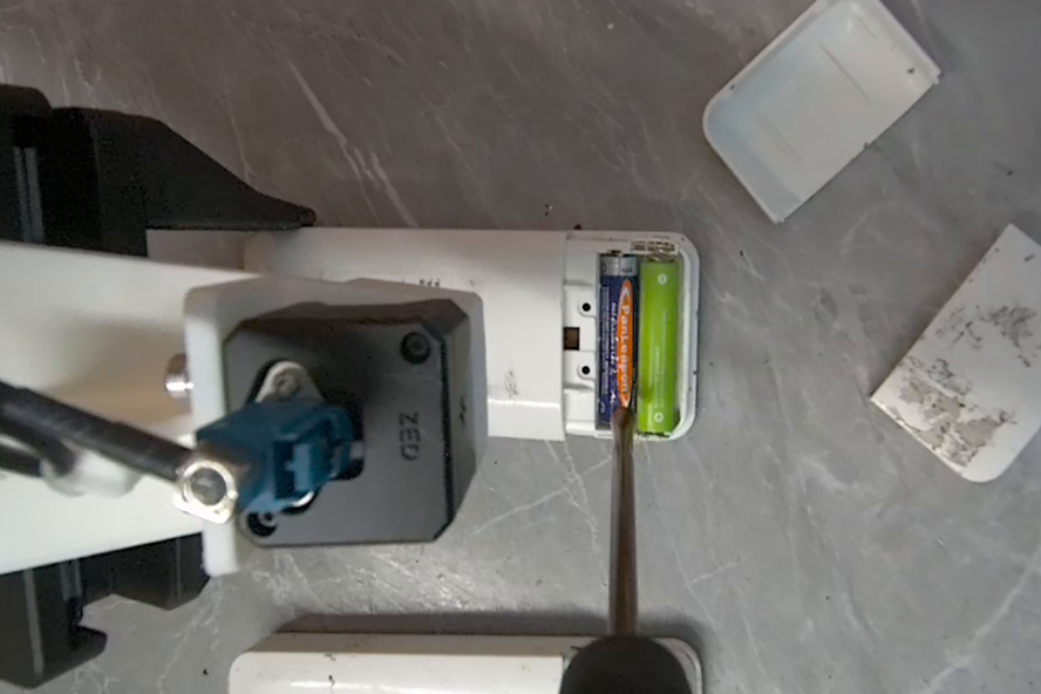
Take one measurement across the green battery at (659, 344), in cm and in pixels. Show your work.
Physical size ≈ 4.3 cm
Endpoints: (658, 434), (661, 261)
Apparent size = sqrt((661 - 658)^2 + (434 - 261)^2) = 173 px
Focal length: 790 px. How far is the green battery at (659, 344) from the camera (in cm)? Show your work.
Distance = focal length * physical size / apparent size = 790 * 4.3 / 173 = 19.6 cm
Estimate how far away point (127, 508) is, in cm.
12.9
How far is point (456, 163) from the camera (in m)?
0.238
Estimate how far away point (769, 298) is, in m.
0.220
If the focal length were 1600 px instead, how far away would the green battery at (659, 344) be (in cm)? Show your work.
Distance = focal length * physical size / apparent size = 1600 * 4.3 / 173 = 39.8 cm
